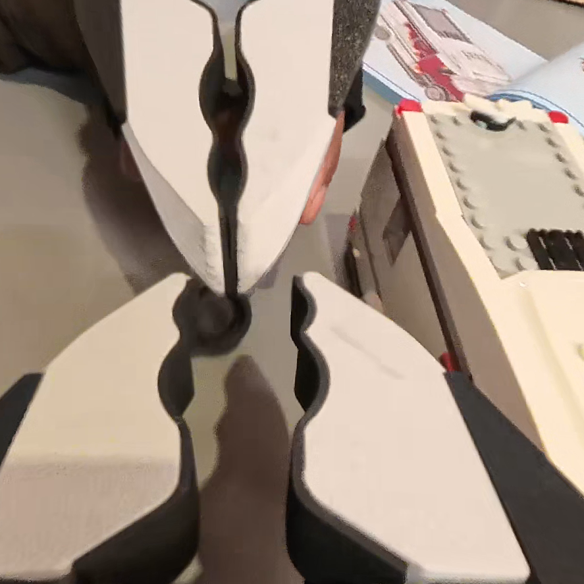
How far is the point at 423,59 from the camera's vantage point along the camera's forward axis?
35.2cm

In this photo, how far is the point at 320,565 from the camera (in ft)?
0.235

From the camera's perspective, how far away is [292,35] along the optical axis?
15.5 centimetres

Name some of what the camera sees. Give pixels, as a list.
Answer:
- small black wheel (208,319)

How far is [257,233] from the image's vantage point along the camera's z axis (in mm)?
147

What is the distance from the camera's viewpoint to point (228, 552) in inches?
6.29
